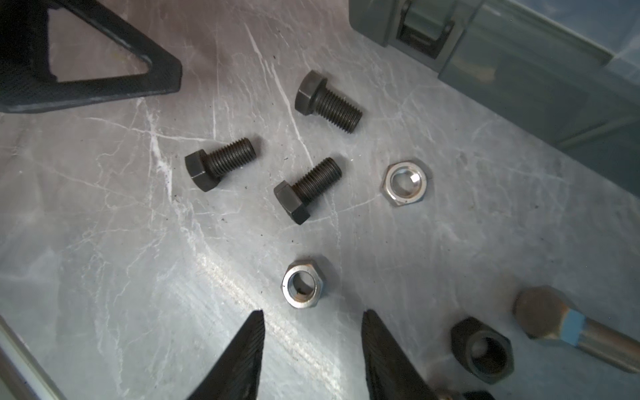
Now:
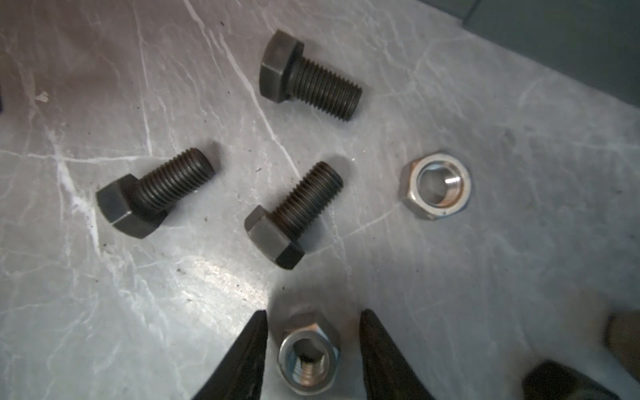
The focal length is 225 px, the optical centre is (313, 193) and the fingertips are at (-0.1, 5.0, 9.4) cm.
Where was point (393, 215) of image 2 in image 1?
[375, 201]
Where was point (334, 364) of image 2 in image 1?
[320, 292]
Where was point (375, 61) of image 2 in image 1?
[375, 95]
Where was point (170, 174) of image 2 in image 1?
[230, 152]
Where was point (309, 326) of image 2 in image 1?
[305, 265]
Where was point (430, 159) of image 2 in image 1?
[401, 165]
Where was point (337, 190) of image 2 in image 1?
[337, 178]
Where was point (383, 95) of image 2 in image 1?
[378, 118]
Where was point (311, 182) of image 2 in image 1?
[320, 169]
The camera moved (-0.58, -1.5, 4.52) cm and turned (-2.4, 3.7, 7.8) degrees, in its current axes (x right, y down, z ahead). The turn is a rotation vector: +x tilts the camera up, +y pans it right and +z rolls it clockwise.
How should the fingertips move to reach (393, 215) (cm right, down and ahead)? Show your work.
In image 1: (375, 201)
Lens distortion: small
Corrected for the turn = (375, 201) rotated by (2.4, -3.7, -7.8) degrees = (360, 184)
Disparity in x = 360 - 393 = -33 px
Pixels from centre = 360 - 313 = 47 px
Depth = (focal length * move right - pixels from centre * move ahead) / disparity = (225 * (-0.58) - 47 * 4.52) / (-33) = (-130.5 - 212.44) / (-33) = -342.94 / (-33) = 10.4 cm
Right of the camera = (x - centre x) * depth / focal length = (393 - 313) * 10.4 / 225 = 3.7 cm
Down from the camera = (y - centre y) * depth / focal length = (215 - 193) * 10.4 / 225 = 1.0 cm
Offset = (right, down, depth) - fingertips = (3.7, 1.0, 10.4) - (-0.1, 5.0, 9.4) = (3.8, -4.0, 1.0) cm
Would closing now pinch that exact spot? no
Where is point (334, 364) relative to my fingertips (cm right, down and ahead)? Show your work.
In image 1: (320, 292)
Lens distortion: small
Corrected for the turn = (320, 292) rotated by (2.4, -3.7, -7.8) degrees = (318, 280)
Disparity in y = 280 - 364 = -84 px
Pixels from centre = 280 - 193 = 87 px
Depth = (focal length * move down - pixels from centre * move ahead) / disparity = (225 * (-1.5) - 87 * 4.52) / (-84) = (-337.5 - 393.24) / (-84) = -730.74 / (-84) = 8.7 cm
Right of the camera ~ 0.9 cm
Down from the camera ~ 6.2 cm
Offset = (right, down, depth) - fingertips = (0.9, 6.2, 8.7) - (-0.1, 5.0, 9.4) = (1.0, 1.2, -0.7) cm
Would closing now pinch that exact spot? yes
